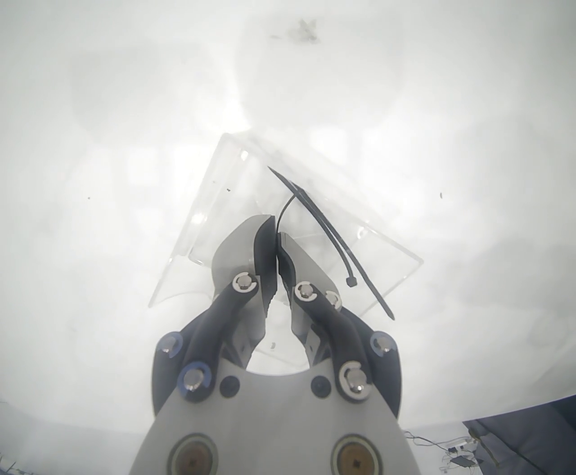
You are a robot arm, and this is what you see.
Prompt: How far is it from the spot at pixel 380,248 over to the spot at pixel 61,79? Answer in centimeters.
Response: About 19.6 cm.

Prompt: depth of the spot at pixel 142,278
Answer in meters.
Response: Roughly 0.153 m.

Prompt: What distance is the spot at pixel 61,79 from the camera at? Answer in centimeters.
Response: It's roughly 9.5 cm from the lens.

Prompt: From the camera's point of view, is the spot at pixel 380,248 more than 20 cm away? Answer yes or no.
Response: no

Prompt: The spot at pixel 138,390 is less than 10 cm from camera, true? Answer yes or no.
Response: no

